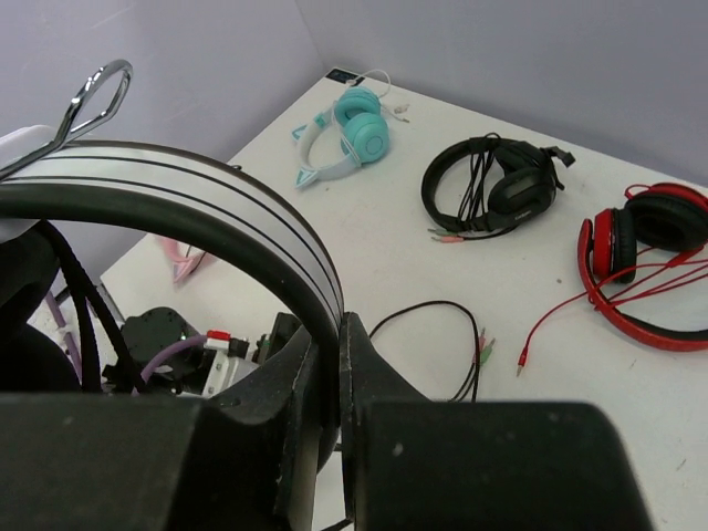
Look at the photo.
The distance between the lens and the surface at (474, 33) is 659 mm.
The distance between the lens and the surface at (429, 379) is 540 mm.
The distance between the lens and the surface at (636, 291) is 508 mm.
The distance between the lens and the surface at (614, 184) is 599 mm.
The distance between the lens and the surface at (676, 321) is 478 mm.
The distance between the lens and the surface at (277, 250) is 105 mm.
